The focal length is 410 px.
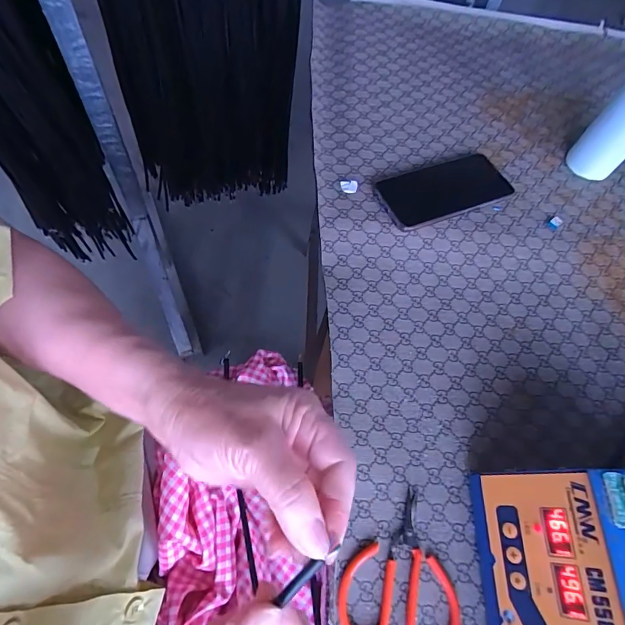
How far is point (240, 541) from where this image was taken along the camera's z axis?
0.357 metres

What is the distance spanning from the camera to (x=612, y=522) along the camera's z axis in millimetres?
262

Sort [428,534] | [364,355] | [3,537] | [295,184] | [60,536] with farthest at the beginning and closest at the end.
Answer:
[295,184], [364,355], [428,534], [60,536], [3,537]

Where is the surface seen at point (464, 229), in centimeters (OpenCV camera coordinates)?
(16.5, -9.0, 44.4)

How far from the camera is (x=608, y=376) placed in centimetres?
39.8

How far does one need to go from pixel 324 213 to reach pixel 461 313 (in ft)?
0.581

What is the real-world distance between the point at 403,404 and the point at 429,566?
0.127m

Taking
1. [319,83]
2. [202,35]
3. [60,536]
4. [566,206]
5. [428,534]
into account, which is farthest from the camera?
[202,35]

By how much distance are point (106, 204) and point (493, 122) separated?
63.2cm

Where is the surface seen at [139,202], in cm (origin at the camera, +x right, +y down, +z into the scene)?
(-37.5, -23.8, 88.4)

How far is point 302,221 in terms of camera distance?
1.237 metres

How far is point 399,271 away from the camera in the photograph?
16.87 inches

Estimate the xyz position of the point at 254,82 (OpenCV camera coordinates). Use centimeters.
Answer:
(-10.4, -41.5, 73.6)

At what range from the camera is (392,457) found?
352 millimetres

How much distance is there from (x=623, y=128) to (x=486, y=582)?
0.466 m

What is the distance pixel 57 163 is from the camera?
61.2 centimetres

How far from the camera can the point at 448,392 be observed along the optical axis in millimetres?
381

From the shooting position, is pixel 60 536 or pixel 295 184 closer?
pixel 60 536

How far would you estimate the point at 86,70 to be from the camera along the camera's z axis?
0.618m

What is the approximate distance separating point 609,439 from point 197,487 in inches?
14.39

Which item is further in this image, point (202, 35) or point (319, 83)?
point (202, 35)

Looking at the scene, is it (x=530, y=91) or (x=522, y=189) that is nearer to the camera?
(x=522, y=189)

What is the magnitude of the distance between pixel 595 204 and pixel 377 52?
1.134 feet
